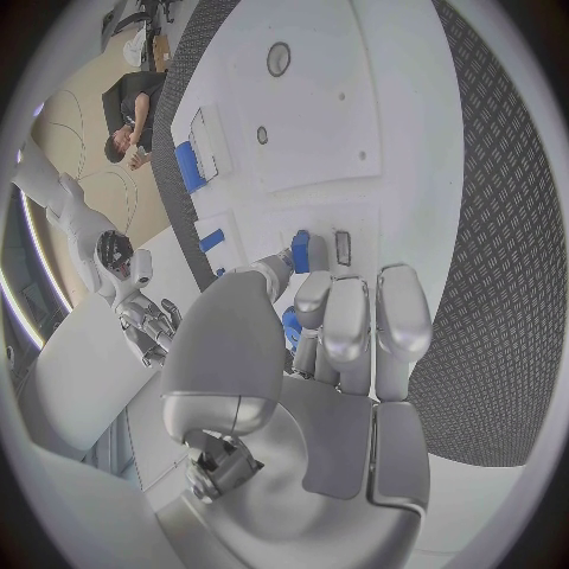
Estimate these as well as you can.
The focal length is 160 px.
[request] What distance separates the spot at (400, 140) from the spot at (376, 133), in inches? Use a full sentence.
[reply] A straight line from the spot at (400, 140) to the spot at (376, 133) would be 0.6 in long.
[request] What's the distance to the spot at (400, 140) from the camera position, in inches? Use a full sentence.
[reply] Relative to the camera, the spot at (400, 140) sits at a depth of 2.5 in.
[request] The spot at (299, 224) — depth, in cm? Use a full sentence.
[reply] The spot at (299, 224) is at a depth of 13.3 cm.
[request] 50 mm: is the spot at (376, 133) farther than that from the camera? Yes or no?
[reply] yes
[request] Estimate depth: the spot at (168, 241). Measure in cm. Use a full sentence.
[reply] The range from the camera to the spot at (168, 241) is 113.7 cm.
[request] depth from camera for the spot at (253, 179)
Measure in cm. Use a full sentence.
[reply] The spot at (253, 179) lies at roughly 14.5 cm from the camera.
